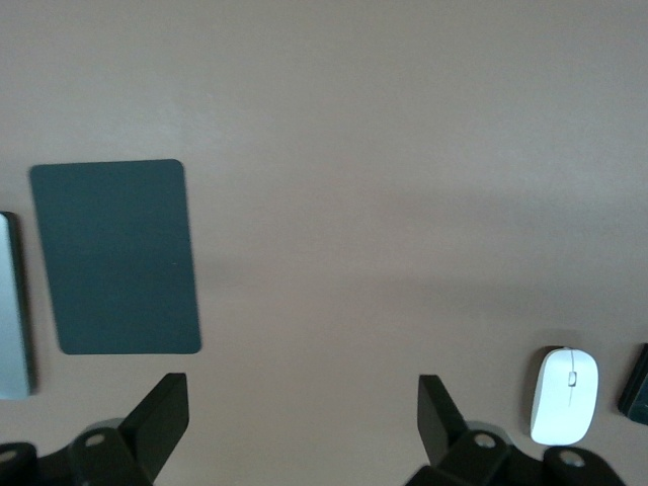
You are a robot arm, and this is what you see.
The lateral correction needed for the mouse at <568, 379> is to the right.
